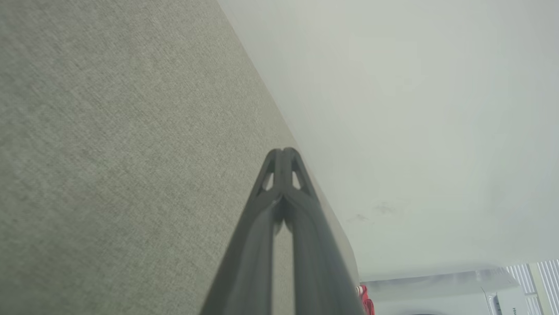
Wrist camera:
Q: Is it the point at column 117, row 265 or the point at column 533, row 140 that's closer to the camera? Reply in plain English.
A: The point at column 117, row 265.
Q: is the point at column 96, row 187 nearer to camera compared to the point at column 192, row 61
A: Yes
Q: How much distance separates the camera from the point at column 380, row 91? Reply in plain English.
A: Roughly 625 mm.
